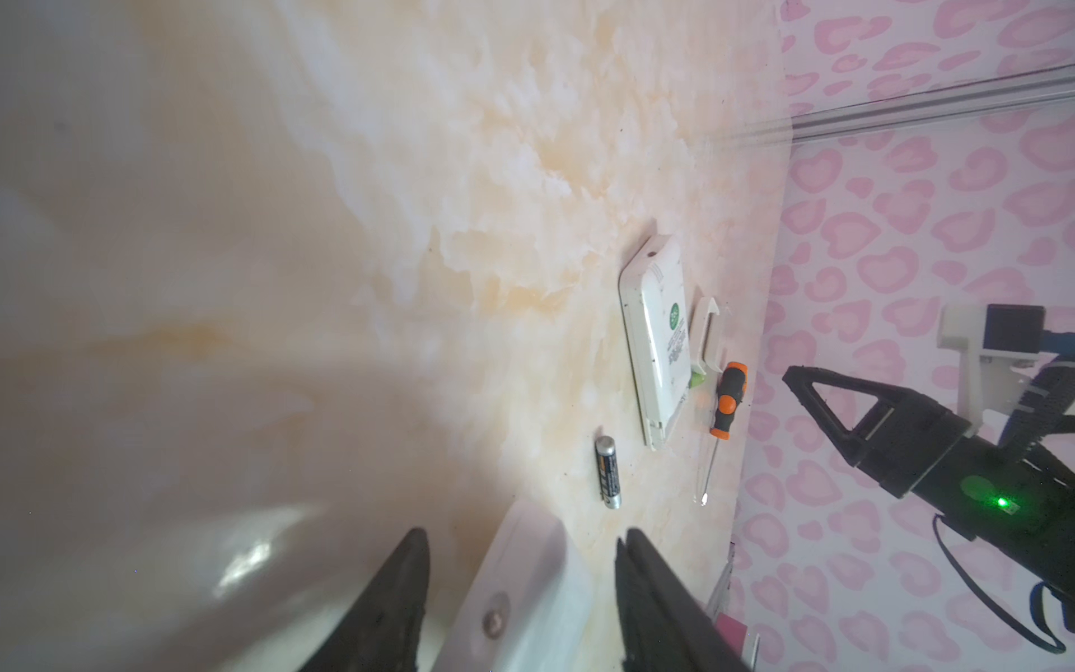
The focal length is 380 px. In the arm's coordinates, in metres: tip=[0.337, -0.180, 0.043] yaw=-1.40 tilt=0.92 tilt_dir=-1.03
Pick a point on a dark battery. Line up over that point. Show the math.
Dark battery: at (608, 473)
Where the gripper would land: (429, 499)
Gap right in the image ~ 0.108 m
Gap up in the image ~ -0.036 m (as if seen from straight overhead; perspective puts the point's pixel above the landing spot)
Image right, in the arm's axes = (cos(yaw), sin(yaw)) = (cos(-1.40), sin(-1.40)) = (0.170, -0.985)
Image up, in the arm's axes = (-sin(yaw), cos(yaw)) = (0.985, 0.170)
Move = gap right * image right + gap up * image up = 0.108 * (0.170, -0.985) + (-0.036) * (0.985, 0.170) = (-0.017, -0.113) m
Target = tip + move = (0.337, -0.180) + (-0.017, -0.113) = (0.320, -0.293) m
Length of the move = sqrt((-0.017)**2 + (-0.113)**2) = 0.114 m
Already lined up (within 0.02 m)? 0.114 >= 0.02, so no
